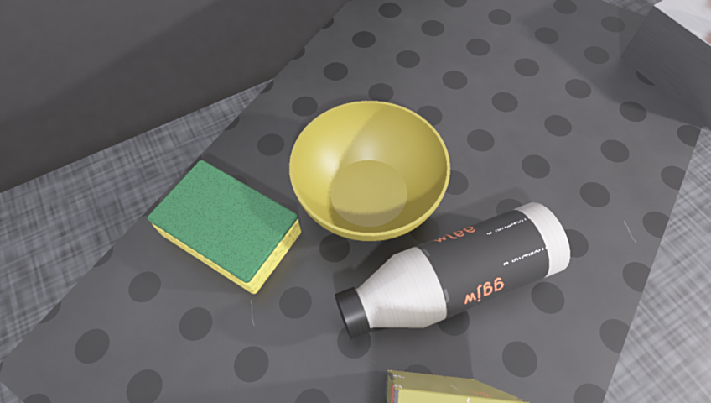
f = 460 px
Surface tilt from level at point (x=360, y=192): 0 deg
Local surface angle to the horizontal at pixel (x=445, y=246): 29 deg
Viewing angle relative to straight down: 29 deg
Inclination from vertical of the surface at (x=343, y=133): 33 deg
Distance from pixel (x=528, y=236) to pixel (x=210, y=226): 21 cm
